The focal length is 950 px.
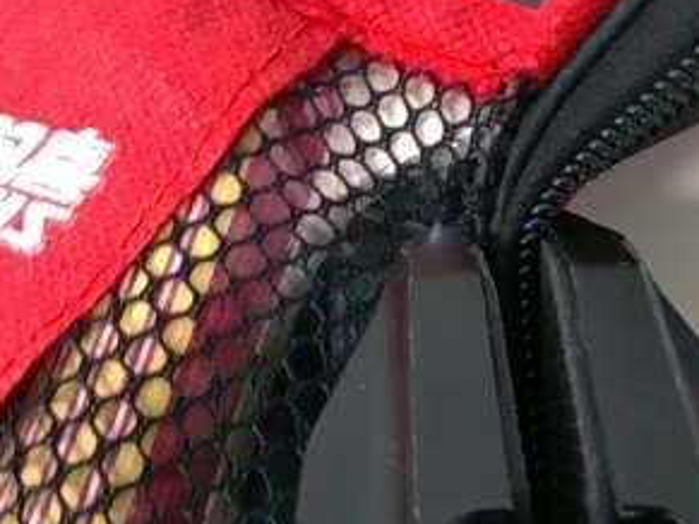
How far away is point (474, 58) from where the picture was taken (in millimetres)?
95

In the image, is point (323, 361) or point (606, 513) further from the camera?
point (323, 361)

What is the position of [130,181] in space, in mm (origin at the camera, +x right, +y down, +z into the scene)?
(-25, -9, 110)

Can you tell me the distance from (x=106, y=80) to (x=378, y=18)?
0.036 meters

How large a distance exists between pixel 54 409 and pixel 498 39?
0.061 m

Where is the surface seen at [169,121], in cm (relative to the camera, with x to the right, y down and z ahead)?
(-2.1, -1.6, 11.0)

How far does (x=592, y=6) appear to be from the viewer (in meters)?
0.088

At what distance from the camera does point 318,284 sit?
100 mm

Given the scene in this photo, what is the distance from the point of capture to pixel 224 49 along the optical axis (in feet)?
0.359

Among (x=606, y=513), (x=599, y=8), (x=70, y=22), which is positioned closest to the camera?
(x=606, y=513)

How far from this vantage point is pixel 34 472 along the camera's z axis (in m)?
0.104

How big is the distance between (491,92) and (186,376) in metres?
0.043

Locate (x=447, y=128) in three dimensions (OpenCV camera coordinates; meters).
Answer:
(0.010, -0.014, 0.096)

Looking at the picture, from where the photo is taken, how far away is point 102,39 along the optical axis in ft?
0.392

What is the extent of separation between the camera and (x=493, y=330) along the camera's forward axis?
0.238ft

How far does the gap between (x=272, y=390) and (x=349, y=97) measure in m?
0.032

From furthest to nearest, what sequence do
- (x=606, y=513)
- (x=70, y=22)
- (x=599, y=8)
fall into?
(x=70, y=22) > (x=599, y=8) > (x=606, y=513)

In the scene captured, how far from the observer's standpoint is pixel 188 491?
9.7cm

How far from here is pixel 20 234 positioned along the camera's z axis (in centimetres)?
11.6

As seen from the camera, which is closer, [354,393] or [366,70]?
[354,393]

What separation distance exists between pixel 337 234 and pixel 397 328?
0.092 feet
